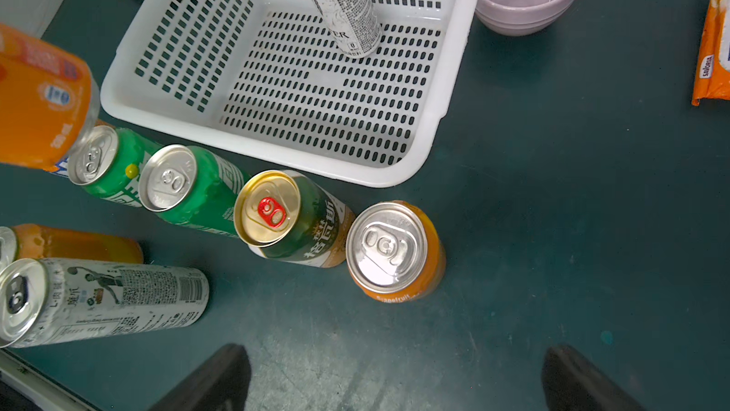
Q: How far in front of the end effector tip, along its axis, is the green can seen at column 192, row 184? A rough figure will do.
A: 6 inches.
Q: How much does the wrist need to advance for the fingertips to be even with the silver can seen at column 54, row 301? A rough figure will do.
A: 4 inches.
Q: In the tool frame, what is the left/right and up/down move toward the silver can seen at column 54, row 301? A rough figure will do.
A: Left 9 inches and down 3 inches.
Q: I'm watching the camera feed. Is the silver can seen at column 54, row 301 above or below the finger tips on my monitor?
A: Above.
